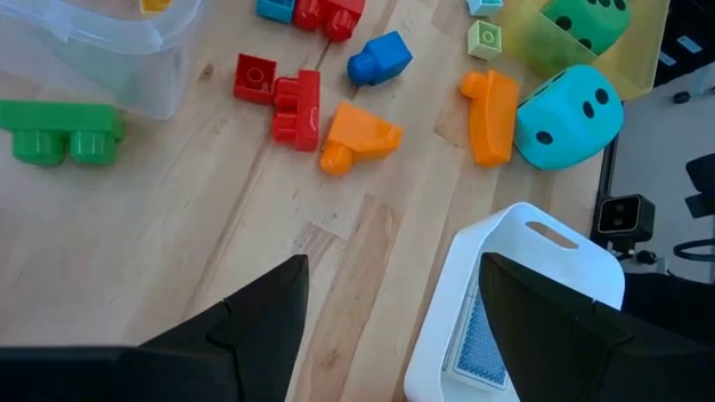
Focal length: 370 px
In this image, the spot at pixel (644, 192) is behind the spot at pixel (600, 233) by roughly 1408 millimetres.
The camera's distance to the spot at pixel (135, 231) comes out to 280 millimetres.
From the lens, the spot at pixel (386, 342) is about 325 millimetres away.
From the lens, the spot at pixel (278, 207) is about 318 millimetres away.
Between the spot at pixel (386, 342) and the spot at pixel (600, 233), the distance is 282 millimetres.
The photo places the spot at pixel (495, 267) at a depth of 95 millimetres.
